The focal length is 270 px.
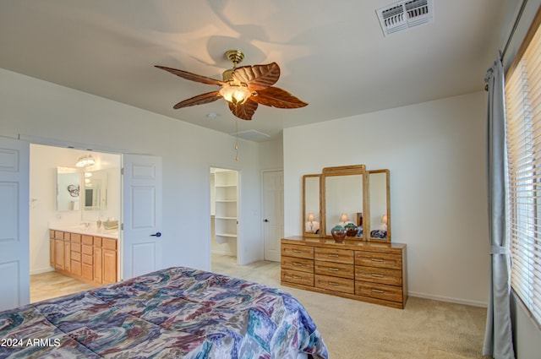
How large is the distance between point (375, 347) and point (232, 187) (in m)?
4.76

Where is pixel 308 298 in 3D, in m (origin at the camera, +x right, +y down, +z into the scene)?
(0.53, 1.63, 3.77)

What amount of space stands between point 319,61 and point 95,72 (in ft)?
7.24

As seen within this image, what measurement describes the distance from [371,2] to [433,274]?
3430 millimetres

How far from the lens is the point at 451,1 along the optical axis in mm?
1826

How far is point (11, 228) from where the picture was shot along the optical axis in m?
2.61

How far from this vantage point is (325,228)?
4445 mm

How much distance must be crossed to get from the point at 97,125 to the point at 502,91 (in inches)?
162

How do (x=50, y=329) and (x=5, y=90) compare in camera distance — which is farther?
(x=5, y=90)

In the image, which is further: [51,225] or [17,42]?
[51,225]

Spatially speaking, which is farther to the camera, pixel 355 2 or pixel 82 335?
pixel 355 2

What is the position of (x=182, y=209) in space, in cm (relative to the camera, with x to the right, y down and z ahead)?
(-141, 47, 439)

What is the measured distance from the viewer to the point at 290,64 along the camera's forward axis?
2.63 meters

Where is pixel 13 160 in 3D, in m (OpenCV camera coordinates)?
(-2.47, -0.19, 2.63)

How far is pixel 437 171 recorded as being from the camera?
3691mm

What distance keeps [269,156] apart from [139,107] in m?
2.90

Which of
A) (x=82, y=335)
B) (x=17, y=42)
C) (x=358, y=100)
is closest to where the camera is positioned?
(x=82, y=335)

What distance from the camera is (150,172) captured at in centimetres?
385

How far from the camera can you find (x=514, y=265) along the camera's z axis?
217 cm

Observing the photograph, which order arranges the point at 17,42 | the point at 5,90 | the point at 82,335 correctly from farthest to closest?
1. the point at 5,90
2. the point at 17,42
3. the point at 82,335

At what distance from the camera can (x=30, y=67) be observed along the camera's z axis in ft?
8.61

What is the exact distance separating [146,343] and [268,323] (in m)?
0.67

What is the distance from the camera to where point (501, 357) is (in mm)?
2191
